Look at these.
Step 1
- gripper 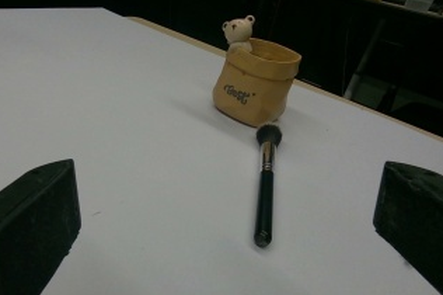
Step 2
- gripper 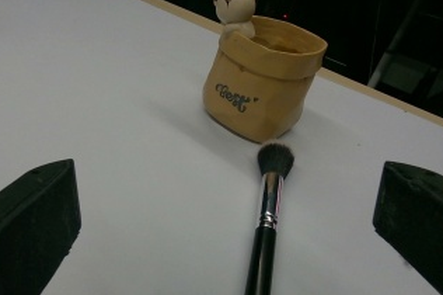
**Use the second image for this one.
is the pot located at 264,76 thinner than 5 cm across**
No.

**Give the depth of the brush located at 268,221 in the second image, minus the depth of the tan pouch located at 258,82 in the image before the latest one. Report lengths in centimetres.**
-13.9 cm.

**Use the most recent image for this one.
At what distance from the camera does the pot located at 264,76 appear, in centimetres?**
~21.0 cm.

